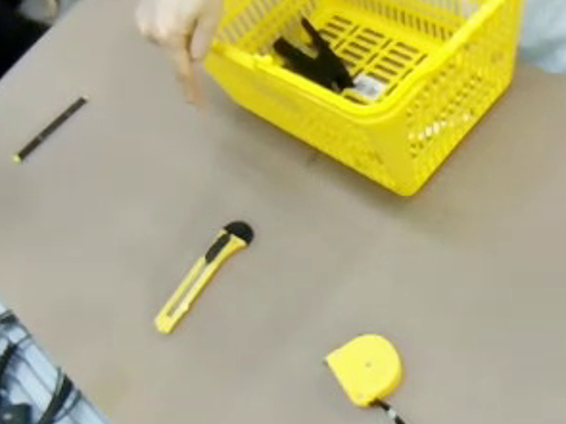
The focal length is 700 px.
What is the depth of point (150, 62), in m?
0.893
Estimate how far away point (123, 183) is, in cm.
80.9
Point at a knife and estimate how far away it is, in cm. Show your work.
Location: (202, 275)
Edge pixels: (160, 330), (247, 223)
Span in pixels = √((247 − 160)² + (330 − 223)²) = 138 px
True span ≈ 14.6 cm
Distance from the camera = focal length × true span ÷ span in pixels = 700 × 14.6 ÷ 138 = 74.1 cm
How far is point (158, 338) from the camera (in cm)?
70.7
